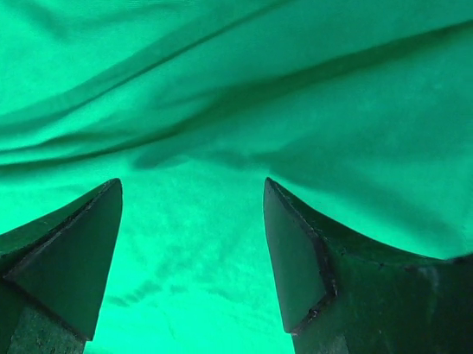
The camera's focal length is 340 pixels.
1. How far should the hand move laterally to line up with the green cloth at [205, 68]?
For the green cloth: 0.6 centimeters to the right.
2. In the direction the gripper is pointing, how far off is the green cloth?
It's 3.6 centimeters.
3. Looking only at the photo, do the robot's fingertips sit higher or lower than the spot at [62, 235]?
The robot's fingertips are higher in the photo.
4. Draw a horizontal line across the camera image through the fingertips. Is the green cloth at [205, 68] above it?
Yes.
